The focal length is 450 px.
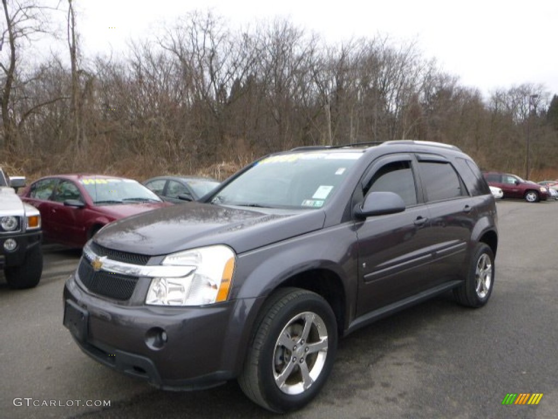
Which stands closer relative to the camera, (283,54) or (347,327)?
(347,327)

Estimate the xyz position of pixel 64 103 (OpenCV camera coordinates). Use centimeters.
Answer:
(-1028, -507, 2164)

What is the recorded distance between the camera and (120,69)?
87.9 feet

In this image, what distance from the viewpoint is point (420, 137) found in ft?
144

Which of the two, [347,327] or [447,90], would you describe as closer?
[347,327]

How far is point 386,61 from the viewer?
3909 centimetres

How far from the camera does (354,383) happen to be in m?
3.21

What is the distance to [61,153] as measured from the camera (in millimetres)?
20031

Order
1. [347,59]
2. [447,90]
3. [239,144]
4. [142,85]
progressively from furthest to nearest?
1. [447,90]
2. [347,59]
3. [239,144]
4. [142,85]

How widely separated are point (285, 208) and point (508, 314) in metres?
2.92

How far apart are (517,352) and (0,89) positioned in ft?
75.4

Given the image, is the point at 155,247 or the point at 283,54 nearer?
the point at 155,247

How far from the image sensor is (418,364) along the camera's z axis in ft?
11.5

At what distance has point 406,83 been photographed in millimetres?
41125

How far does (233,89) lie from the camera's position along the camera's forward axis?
117ft

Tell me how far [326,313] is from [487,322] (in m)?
2.36

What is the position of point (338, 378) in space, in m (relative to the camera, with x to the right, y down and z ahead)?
(0.43, 1.22, 3.26)

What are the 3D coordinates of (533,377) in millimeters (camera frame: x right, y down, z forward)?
(1853, 1222, 3299)

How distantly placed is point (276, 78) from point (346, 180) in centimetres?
3507

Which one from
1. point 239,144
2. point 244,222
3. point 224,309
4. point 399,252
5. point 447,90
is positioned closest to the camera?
point 224,309

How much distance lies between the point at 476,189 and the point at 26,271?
5.30 meters

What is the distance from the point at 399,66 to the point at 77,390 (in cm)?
4113

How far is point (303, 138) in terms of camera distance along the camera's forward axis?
128 feet
